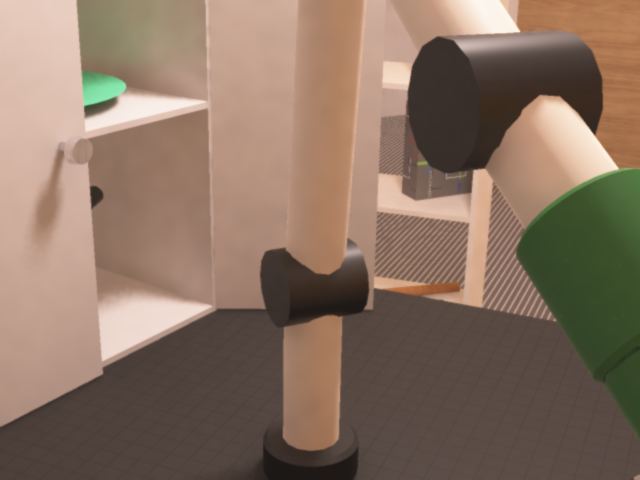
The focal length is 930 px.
> How far is the surface at (x=327, y=24) from me, looking through this camera?
Options: 6 inches | 54 inches | 25 inches | 12 inches
25 inches
> How far would I have to move to get from the surface at (x=574, y=359) to the surface at (x=327, y=24) in a straight line?
Options: 11 inches | 21 inches | 43 inches
21 inches
> Which is at a greater distance from the camera, the surface at (x=533, y=150) or the surface at (x=34, y=264)?
Options: the surface at (x=34, y=264) | the surface at (x=533, y=150)
the surface at (x=34, y=264)
